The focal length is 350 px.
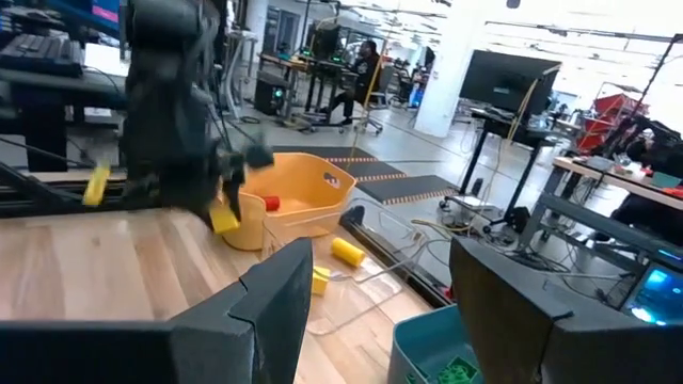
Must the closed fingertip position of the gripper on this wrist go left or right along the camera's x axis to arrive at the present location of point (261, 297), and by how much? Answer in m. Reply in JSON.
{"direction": "left", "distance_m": 0.028}

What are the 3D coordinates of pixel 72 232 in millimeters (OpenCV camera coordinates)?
(-443, 64, 552)

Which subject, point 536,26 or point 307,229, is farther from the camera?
point 536,26

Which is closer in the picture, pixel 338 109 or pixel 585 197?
pixel 585 197

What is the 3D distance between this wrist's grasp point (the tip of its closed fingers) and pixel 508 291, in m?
0.04

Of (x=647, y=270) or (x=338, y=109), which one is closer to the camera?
(x=647, y=270)

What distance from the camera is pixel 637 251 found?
2484mm

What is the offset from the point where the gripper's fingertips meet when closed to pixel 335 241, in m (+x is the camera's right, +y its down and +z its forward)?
(-0.032, 0.076, 0.560)

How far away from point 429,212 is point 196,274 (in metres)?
3.13

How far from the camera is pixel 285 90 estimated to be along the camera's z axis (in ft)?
17.33

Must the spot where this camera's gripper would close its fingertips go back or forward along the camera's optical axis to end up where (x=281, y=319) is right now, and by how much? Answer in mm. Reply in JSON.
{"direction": "back", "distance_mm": 31}

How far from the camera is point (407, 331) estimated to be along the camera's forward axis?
1.433 ft

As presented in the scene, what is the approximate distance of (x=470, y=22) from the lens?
17.381 feet

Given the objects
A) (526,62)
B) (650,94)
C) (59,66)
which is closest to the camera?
(59,66)

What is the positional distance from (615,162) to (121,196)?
134.12 inches

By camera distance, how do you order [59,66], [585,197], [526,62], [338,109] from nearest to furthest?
1. [59,66]
2. [526,62]
3. [585,197]
4. [338,109]

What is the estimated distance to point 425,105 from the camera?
5885 mm

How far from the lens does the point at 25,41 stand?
945mm

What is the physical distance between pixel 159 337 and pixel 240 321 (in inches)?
0.90

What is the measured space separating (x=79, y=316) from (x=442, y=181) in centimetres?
437.7

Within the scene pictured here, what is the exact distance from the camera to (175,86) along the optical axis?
30.0 centimetres

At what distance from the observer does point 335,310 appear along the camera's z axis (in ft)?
1.74

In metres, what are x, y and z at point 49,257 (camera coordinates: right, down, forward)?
(-0.426, 0.094, 0.491)

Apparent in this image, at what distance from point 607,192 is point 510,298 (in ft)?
12.05

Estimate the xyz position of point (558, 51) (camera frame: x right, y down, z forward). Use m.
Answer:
(3.109, -2.065, 5.038)

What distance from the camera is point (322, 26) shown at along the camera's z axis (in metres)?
4.78

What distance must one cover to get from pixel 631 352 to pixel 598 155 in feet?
11.90
